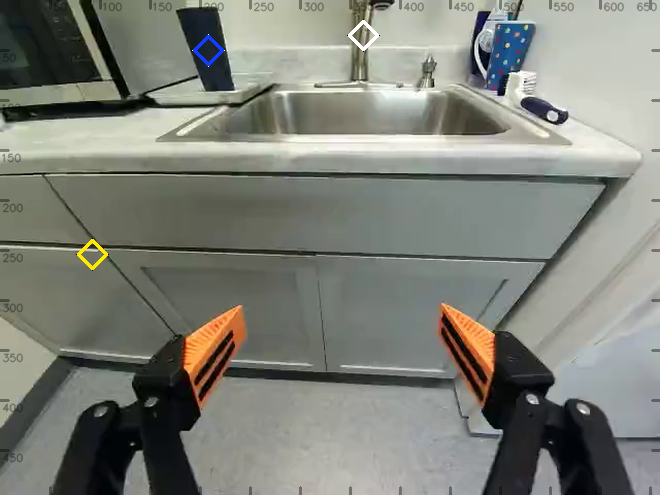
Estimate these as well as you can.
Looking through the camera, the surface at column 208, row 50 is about 55.4 cm away.
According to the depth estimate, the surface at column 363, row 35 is 65.2 cm from the camera.
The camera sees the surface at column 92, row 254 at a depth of 53.2 cm.
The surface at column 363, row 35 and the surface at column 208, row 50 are 39.4 cm apart.
